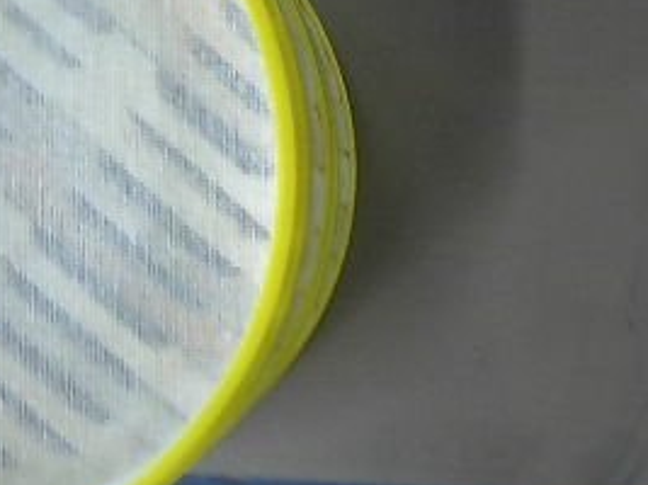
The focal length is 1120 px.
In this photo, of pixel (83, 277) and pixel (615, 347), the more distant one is pixel (615, 347).
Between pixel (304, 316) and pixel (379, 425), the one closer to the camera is pixel (304, 316).
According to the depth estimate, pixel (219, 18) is 31.9 centimeters from the camera.
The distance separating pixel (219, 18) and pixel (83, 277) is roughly 8.4 centimeters.
